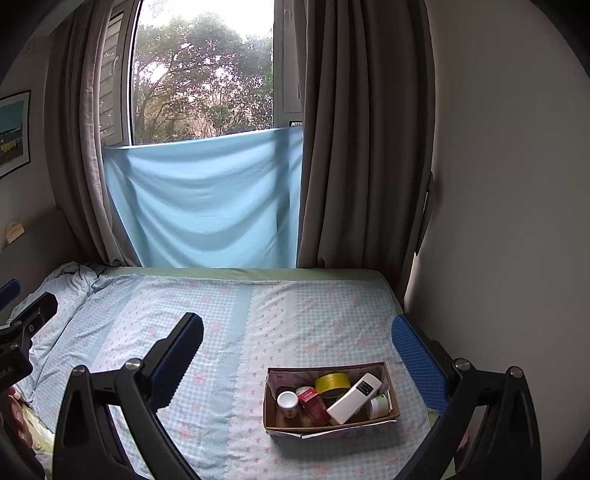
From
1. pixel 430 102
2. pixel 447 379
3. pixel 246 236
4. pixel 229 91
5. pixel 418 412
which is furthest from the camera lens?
pixel 246 236

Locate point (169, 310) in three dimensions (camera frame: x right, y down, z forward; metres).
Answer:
(-0.502, 0.232, 0.770)

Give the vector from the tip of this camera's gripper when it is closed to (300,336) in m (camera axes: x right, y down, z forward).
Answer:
(0.011, 0.240, 0.574)

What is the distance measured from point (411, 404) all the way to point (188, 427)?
608 millimetres

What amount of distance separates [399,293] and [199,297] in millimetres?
907

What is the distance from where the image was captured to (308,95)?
2.305 ft

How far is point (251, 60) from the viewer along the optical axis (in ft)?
2.458

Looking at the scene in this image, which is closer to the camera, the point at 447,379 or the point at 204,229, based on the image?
the point at 447,379

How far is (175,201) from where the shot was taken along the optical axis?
1.030 metres

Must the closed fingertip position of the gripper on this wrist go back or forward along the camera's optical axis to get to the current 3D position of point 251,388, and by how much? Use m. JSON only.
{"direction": "forward", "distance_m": 0.415}

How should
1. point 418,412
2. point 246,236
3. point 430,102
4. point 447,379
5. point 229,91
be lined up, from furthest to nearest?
point 246,236
point 229,91
point 430,102
point 418,412
point 447,379

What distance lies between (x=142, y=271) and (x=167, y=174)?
0.512 metres

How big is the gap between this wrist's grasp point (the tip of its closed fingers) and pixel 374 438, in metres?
0.549

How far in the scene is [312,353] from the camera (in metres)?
0.650

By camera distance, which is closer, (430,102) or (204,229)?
(430,102)

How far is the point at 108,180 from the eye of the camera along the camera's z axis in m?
0.910

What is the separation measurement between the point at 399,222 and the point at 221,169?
826 mm

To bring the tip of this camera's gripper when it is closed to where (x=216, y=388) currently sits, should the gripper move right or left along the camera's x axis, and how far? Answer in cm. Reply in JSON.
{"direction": "left", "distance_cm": 23.1}

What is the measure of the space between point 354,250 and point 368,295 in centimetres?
22.4

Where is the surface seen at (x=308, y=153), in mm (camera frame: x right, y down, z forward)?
(46, -384, 830)

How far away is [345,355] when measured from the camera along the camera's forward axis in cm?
63.3

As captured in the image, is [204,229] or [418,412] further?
[204,229]

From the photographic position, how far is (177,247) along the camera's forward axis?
115.6 centimetres

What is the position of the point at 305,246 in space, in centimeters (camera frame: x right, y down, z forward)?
(3.9, -2.2, 99.5)

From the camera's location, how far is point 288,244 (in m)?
1.168

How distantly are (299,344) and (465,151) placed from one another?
83.8 centimetres

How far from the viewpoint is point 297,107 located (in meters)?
0.847
